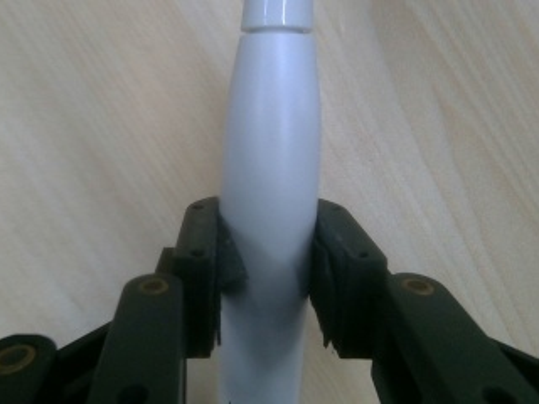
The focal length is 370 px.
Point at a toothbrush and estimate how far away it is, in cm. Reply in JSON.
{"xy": [272, 137], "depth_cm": 8.0}
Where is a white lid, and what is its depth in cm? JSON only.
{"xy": [280, 19], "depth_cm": 7.7}
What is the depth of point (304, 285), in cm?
9.1
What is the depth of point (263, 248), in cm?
8.5
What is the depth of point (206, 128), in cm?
14.0
